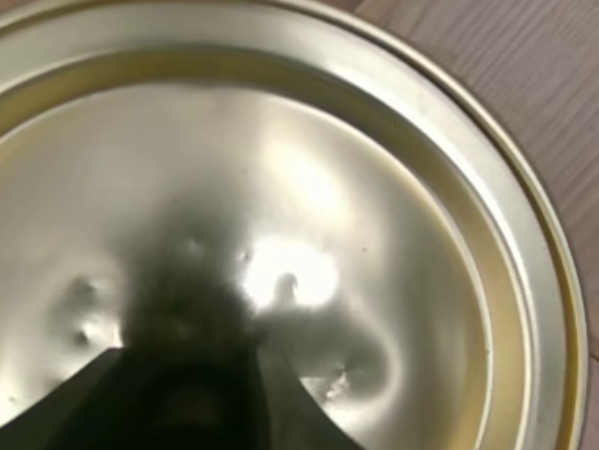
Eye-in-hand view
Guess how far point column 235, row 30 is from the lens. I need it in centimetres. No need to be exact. 13 cm.
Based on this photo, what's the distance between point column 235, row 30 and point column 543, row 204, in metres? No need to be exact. 0.08 m.
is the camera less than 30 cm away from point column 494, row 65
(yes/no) Yes.
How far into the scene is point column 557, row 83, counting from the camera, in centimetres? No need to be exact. 22 cm.
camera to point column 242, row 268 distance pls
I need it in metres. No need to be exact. 0.14 m.
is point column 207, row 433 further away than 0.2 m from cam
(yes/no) No.
